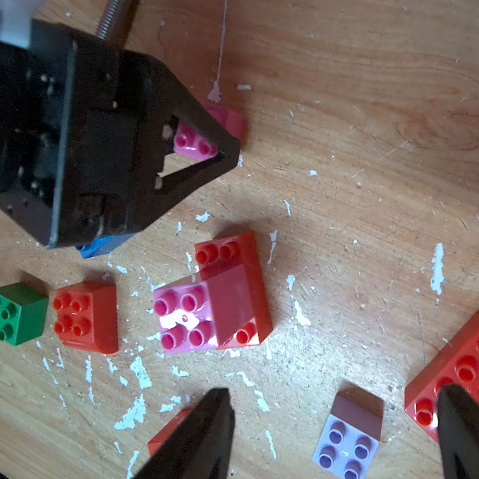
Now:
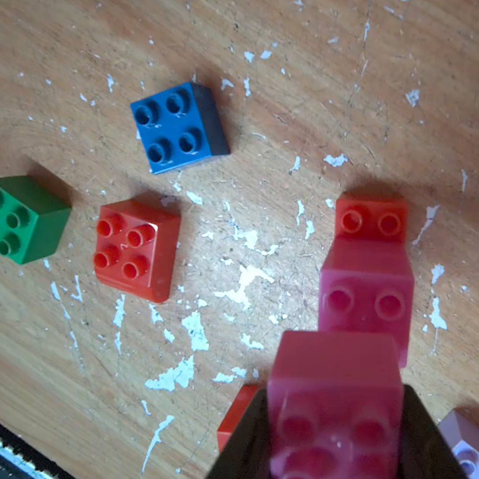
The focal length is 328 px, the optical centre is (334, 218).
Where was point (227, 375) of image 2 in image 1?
[168, 404]
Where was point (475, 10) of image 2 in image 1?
[260, 95]
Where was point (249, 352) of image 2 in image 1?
[180, 381]
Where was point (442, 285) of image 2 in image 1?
[297, 290]
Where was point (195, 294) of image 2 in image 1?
[134, 342]
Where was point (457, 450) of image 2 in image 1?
[329, 425]
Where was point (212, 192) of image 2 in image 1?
[131, 261]
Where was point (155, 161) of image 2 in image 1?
[80, 248]
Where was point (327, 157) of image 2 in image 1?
[197, 216]
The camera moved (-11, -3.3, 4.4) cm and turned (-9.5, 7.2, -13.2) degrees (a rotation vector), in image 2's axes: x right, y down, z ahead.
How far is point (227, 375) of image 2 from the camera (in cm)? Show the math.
Match in image 1: (168, 404)
Lens distortion: small, but non-square pixels can throw off triangulation
Depth: about 19.3 cm
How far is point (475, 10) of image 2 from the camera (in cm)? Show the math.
Match in image 1: (260, 95)
Lens distortion: small, but non-square pixels can throw off triangulation
Depth: about 14.1 cm
